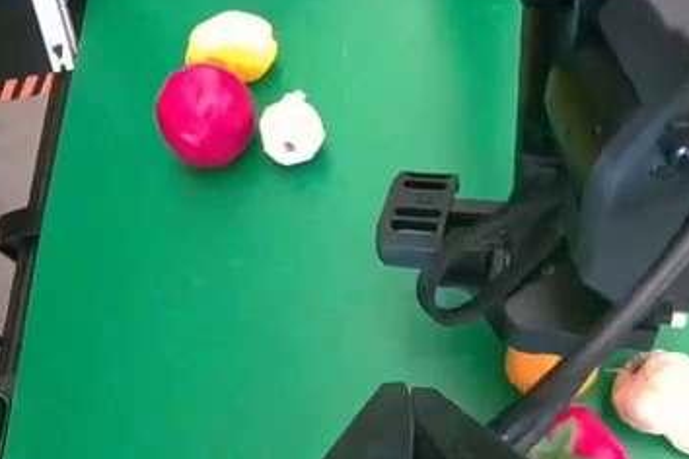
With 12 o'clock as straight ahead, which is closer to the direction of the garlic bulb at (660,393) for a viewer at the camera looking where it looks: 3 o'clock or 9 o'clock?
3 o'clock
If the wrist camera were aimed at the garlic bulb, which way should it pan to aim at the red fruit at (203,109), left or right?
left
